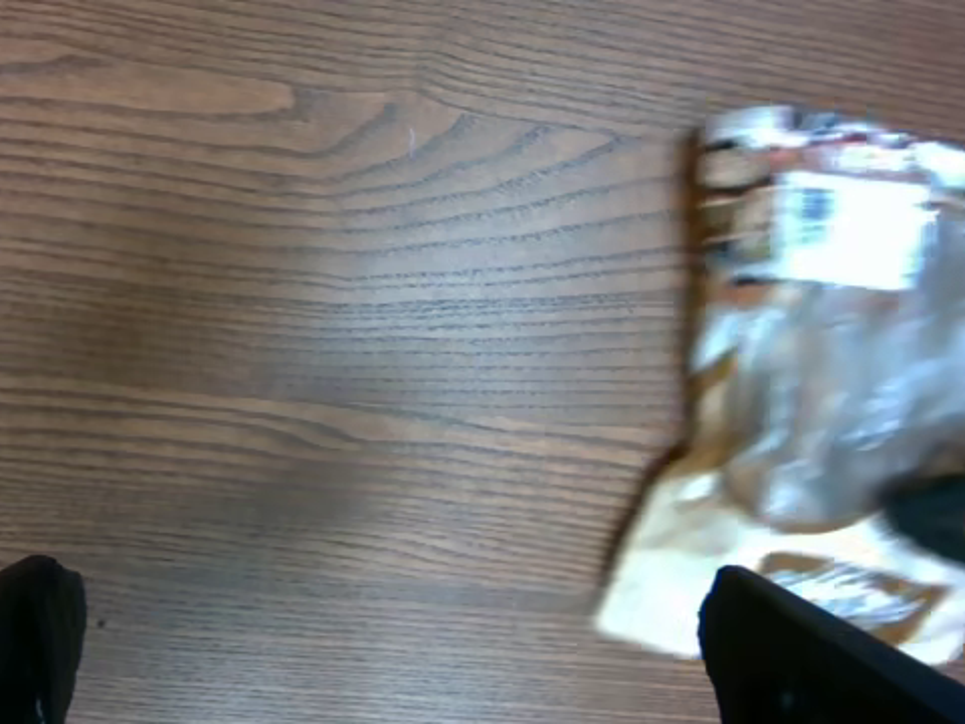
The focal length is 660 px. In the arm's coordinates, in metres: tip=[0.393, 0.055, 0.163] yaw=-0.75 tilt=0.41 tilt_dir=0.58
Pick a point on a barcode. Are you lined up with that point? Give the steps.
Barcode: at (815, 200)
Going straight down, the gripper lands at: (341, 423)
Offset right in the picture ≈ 0.200 m
Offset up in the picture ≈ 0.095 m
Picture right, in the arm's axes = (cos(yaw), sin(yaw)) = (cos(-0.75), sin(-0.75)) = (0.732, -0.682)
Picture up, in the arm's axes = (-sin(yaw), cos(yaw)) = (0.682, 0.732)
Move = offset right · picture right + offset up · picture up = 0.200 · (0.732, -0.682) + 0.095 · (0.682, 0.732) = (0.211, -0.067) m
New position = tip + move = (0.393, 0.055) + (0.211, -0.067) = (0.604, -0.012) m
Length of the move = √(0.211² + (-0.067)²) = 0.221 m
Lined up (within 0.02 m)? 0.221 ≥ 0.02, so no
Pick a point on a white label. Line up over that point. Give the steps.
White label: at (851, 232)
Going straight down, the gripper lands at: (341, 423)
Offset right in the picture ≈ 0.219 m
Offset up in the picture ≈ 0.082 m
Picture right, in the arm's axes = (cos(yaw), sin(yaw)) = (cos(-0.75), sin(-0.75)) = (0.732, -0.682)
Picture up, in the arm's axes = (-sin(yaw), cos(yaw)) = (0.682, 0.732)
Move = offset right · picture right + offset up · picture up = 0.219 · (0.732, -0.682) + 0.082 · (0.682, 0.732) = (0.216, -0.089) m
New position = tip + move = (0.393, 0.055) + (0.216, -0.089) = (0.609, -0.034) m
Length of the move = √(0.216² + (-0.089)²) = 0.234 m
Already lined up (within 0.02 m)? 0.234 ≥ 0.02, so no
